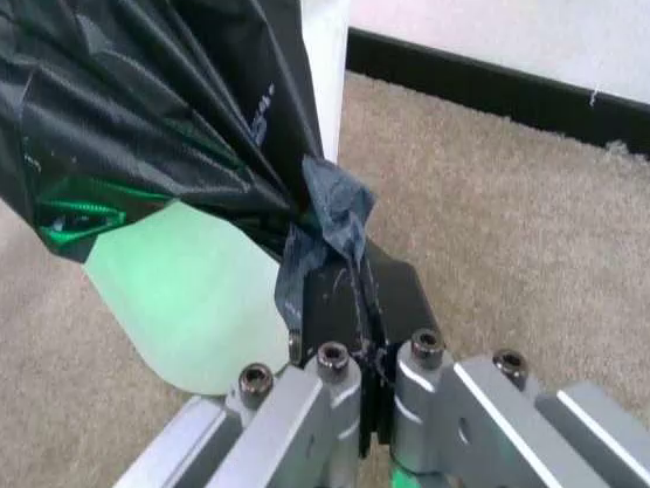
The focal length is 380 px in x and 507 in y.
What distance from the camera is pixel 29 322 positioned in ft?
1.309

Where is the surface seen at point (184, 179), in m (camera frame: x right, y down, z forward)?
(-0.047, -0.016, 0.125)

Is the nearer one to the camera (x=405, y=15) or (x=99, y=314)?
(x=99, y=314)

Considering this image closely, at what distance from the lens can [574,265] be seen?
0.394m

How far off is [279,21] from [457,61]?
17.59 inches

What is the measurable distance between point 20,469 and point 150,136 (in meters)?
0.343

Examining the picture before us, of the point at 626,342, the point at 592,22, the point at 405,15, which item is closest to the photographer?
the point at 626,342

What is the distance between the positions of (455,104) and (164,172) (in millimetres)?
484

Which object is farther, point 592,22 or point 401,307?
point 592,22

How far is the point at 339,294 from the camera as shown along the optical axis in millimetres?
110

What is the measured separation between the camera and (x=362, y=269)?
12.1 centimetres

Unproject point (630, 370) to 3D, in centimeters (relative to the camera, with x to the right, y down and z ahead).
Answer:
(26.6, 8.2, 33.8)

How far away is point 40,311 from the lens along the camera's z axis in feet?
1.327

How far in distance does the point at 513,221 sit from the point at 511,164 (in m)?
0.073

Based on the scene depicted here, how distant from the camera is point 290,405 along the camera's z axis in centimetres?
7.2

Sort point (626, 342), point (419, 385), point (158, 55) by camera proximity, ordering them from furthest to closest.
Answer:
point (626, 342) > point (158, 55) > point (419, 385)

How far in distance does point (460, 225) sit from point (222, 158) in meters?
0.349

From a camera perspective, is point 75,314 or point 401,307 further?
point 75,314

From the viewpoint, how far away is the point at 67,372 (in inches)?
14.57

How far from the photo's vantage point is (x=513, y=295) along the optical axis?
1.243 feet

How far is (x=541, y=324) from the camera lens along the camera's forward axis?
0.361 meters

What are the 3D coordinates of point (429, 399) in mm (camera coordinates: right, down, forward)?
(24, 26, 87)

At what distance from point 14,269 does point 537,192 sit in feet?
2.018
